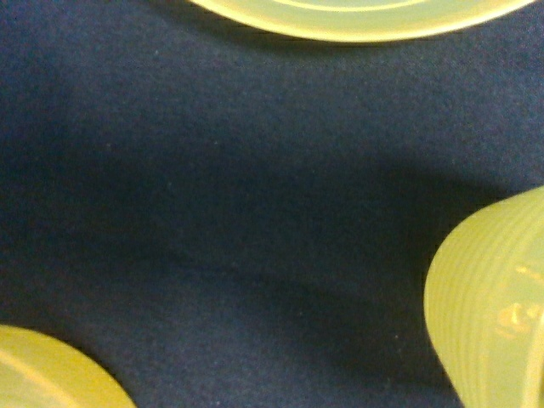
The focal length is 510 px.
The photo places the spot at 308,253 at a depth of 14.8 cm.
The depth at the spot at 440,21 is 13.2 cm.
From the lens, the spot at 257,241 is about 14.9 cm away.
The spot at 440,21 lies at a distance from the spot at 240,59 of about 5.5 cm.
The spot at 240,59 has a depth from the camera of 14.9 cm.
